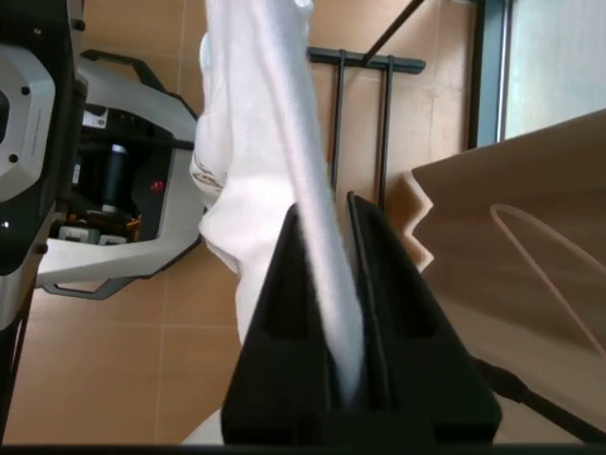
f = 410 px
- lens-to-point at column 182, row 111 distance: 38.8 in.
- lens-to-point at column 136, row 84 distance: 38.6 in.
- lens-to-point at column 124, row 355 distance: 48.7 in.
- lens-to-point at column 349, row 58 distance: 50.2 in.
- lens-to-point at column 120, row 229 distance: 42.4 in.
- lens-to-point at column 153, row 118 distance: 38.2 in.
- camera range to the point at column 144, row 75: 39.5 in.
